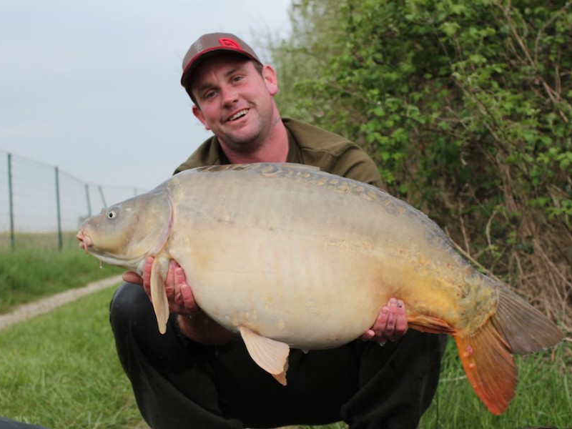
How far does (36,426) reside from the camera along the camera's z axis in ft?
5.69

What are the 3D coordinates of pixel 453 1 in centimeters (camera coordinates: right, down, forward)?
(72, -92, 301)

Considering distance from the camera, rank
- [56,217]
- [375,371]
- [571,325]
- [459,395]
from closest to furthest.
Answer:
[375,371], [459,395], [571,325], [56,217]

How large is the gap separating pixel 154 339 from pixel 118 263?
32 cm

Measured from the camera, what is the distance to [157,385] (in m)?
1.78

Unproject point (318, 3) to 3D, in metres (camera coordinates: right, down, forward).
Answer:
(0.22, -1.46, 4.81)

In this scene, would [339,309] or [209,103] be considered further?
[209,103]

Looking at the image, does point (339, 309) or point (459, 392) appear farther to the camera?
point (459, 392)

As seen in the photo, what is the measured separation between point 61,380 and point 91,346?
27.5 inches

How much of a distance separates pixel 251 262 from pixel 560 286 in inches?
69.1

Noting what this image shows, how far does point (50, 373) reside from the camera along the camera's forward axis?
2.89 metres

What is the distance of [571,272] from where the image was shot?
108 inches

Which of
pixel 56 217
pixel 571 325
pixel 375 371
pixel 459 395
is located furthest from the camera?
pixel 56 217

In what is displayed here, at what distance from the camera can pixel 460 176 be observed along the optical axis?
327 cm

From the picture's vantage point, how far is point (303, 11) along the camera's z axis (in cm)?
476

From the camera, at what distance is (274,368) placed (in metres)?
1.41

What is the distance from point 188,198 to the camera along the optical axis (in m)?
1.49

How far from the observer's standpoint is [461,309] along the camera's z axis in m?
1.48

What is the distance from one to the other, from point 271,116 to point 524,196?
1.33 m

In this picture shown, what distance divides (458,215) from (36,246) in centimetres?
583

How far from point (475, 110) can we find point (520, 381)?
1.15 meters

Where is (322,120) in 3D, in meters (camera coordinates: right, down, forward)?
(0.20, -0.52, 3.86)

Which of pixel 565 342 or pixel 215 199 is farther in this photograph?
pixel 565 342
